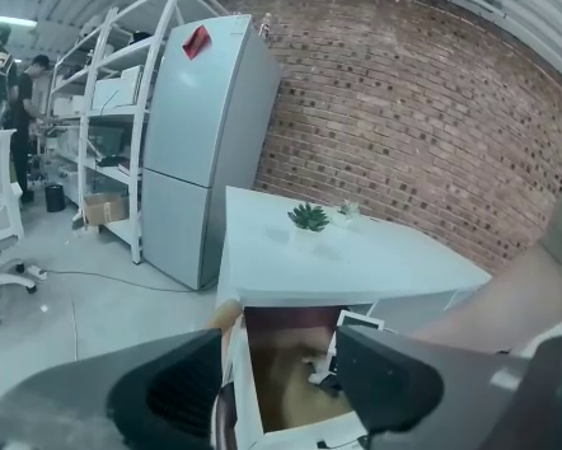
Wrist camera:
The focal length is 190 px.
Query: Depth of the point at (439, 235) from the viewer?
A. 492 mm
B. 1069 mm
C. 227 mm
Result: B.
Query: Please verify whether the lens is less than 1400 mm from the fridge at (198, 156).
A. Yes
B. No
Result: A.
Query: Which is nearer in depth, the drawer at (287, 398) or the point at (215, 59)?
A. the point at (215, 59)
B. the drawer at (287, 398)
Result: B.
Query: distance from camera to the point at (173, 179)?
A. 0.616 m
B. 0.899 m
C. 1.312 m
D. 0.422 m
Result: B.
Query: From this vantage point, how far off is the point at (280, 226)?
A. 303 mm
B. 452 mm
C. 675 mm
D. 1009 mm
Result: B.
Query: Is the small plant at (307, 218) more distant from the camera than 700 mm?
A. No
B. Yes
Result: A.
